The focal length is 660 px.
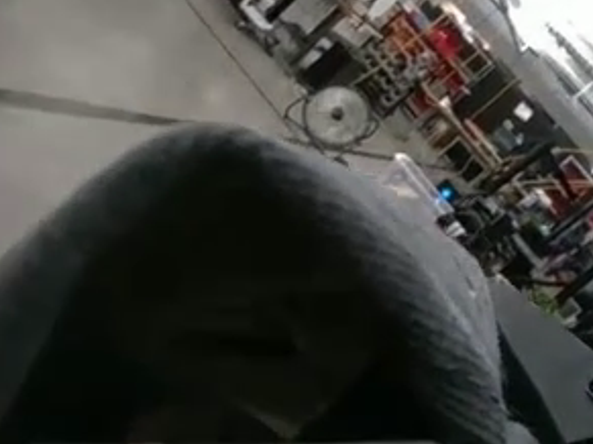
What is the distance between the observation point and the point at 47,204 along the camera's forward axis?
240.3 cm

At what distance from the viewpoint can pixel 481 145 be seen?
5.223m

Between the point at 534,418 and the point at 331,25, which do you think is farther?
the point at 331,25

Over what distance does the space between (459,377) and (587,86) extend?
18.204 ft

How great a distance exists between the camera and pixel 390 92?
556.2 centimetres

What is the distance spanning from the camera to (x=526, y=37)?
5267 millimetres

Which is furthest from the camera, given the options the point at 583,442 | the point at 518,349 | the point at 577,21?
the point at 577,21

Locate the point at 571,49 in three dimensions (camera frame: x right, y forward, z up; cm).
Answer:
(224.8, 508.3, 141.9)

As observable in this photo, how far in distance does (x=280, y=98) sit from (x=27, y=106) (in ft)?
9.230

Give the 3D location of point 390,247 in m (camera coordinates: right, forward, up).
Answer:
(0.011, 0.079, -0.003)

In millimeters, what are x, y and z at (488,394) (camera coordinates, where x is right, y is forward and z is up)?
(20, 68, -18)

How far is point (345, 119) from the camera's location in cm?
535.0

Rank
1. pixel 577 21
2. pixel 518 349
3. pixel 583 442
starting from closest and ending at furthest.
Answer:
pixel 583 442
pixel 518 349
pixel 577 21

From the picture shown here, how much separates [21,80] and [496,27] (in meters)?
3.913

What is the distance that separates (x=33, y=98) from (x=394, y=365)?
2.977m

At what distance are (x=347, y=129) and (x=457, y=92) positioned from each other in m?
0.985

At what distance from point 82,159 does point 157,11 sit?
90.70 inches

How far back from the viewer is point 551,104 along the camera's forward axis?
513.1cm

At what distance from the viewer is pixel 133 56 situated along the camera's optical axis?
152.33 inches

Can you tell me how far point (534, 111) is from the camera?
5.103 metres

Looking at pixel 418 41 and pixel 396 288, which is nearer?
pixel 396 288

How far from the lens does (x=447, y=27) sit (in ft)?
17.730
